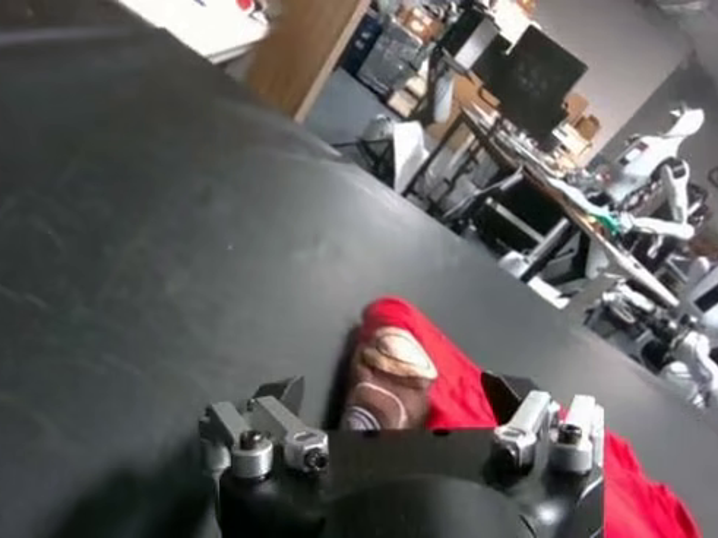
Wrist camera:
- Is the separation between the point at x=155, y=456 and the camera under 30 cm? Answer yes or no.
- yes
- Is the separation between the point at x=263, y=258 and the camera under 74 cm? Answer yes or no.
- yes
- Is the separation between the point at x=611, y=46 and the camera under 1000 cm? Answer yes or no.
- yes
- Is the separation between the point at x=0, y=367 and the camera under 36 cm? Answer yes or no.
- yes
- Is the separation between the point at x=363, y=70 and the camera under 1000 cm? Answer yes or no.
- yes
- Is the separation between the point at x=348, y=401 and the camera under 32 cm? Answer yes or no.
- yes
- If you stretched a string from the point at x=611, y=46 straight to the point at x=155, y=456, how long would it be in centimetres?
- 750.5 cm
- Camera distance of the point at x=92, y=404 in centimetres?
- 16.8 cm
